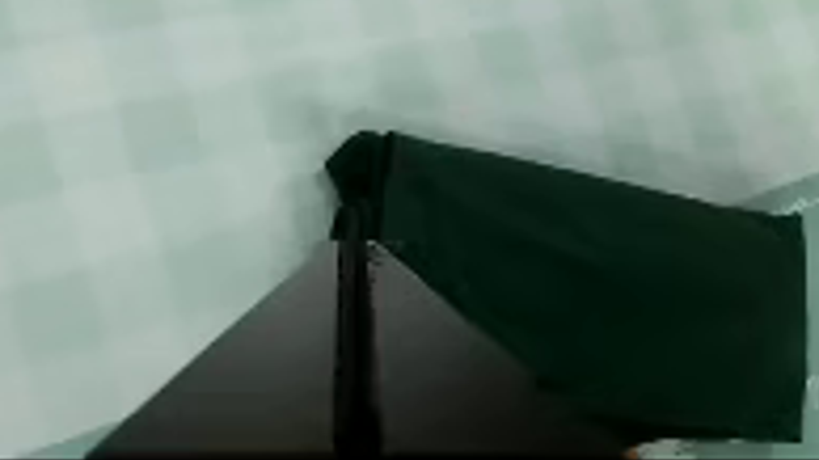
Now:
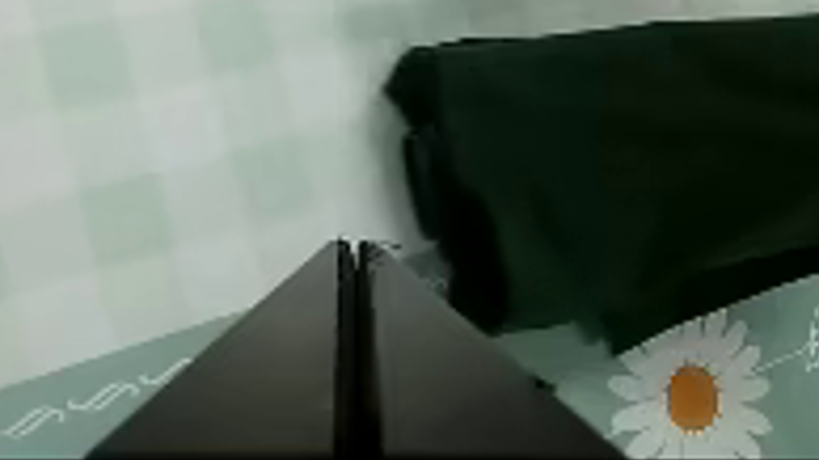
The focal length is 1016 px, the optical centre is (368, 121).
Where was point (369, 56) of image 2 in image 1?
[301, 153]
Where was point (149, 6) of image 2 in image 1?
[84, 106]
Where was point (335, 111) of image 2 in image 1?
[268, 207]
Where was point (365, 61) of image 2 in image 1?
[297, 157]
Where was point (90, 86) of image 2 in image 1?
[24, 186]
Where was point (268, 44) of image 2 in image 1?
[201, 142]
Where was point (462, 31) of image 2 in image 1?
[391, 128]
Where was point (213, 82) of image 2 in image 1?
[147, 180]
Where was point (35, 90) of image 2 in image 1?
out of view
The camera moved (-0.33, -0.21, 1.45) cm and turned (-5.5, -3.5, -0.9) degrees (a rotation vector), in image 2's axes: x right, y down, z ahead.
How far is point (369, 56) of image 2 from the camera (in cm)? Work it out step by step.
Same point in image 1: (301, 153)
Lens distortion: small
Without the rotation = (301, 153) rotated by (5.5, 3.5, 0.9) degrees = (363, 55)
Parallax in x = 363 - 369 = -6 px, too small to triangulate
Estimated depth ≈ 55.1 cm
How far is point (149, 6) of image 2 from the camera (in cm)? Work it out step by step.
Same point in image 1: (84, 106)
Lens distortion: small
Without the rotation = (84, 106) rotated by (5.5, 3.5, 0.9) degrees = (149, 5)
Parallax in y = 5 - 6 = -1 px, too small to triangulate
Estimated depth ≈ 50.6 cm
